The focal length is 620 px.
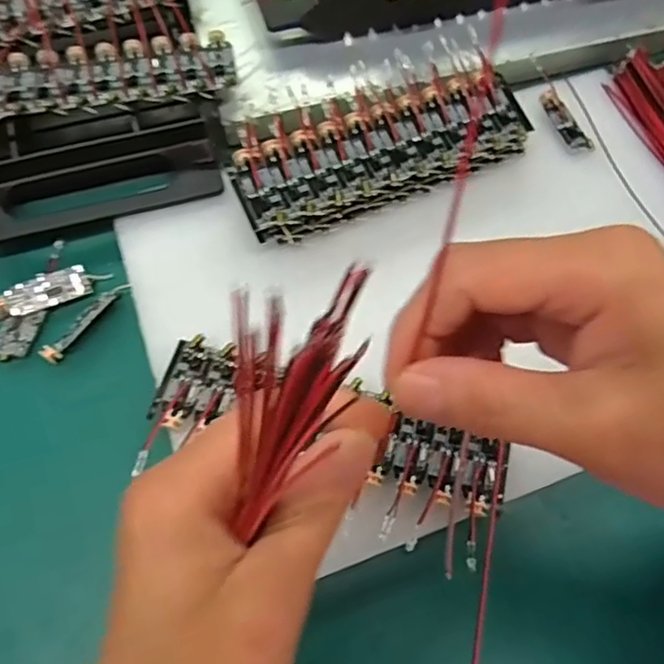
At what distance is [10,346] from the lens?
31.0cm

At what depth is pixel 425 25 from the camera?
389 mm

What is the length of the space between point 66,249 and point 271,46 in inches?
6.74

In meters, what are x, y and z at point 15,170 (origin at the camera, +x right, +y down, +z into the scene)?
(-0.166, -0.085, 0.328)

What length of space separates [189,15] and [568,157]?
249 millimetres

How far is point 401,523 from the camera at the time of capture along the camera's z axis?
266mm

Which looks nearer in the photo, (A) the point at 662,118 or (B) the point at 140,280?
(B) the point at 140,280

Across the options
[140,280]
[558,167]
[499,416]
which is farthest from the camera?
[558,167]

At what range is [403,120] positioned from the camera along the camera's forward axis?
1.092 feet

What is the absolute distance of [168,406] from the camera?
11.39 inches

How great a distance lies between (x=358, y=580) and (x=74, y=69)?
306 mm

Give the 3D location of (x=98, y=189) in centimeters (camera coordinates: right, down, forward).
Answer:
(-12.8, -7.8, 34.1)

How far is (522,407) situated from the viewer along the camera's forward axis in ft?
0.460

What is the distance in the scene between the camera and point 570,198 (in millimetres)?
349

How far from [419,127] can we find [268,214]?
0.098 m

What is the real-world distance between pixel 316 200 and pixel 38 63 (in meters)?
0.179

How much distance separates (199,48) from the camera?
35.3cm

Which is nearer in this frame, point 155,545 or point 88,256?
point 155,545

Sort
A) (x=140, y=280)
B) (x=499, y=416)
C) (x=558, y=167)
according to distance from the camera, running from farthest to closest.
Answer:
(x=558, y=167), (x=140, y=280), (x=499, y=416)

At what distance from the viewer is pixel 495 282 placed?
0.142 metres

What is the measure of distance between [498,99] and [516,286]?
0.784 feet

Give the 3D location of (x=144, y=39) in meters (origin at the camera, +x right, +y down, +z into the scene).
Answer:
(-0.108, -0.169, 0.356)
